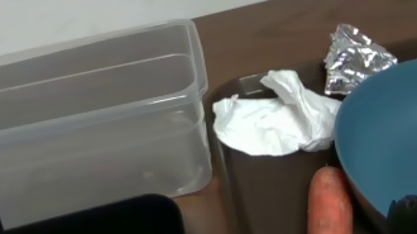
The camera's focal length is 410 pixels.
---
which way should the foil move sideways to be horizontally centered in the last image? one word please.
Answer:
left
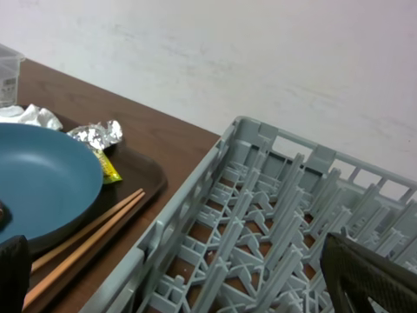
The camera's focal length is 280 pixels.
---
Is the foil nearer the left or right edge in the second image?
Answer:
left
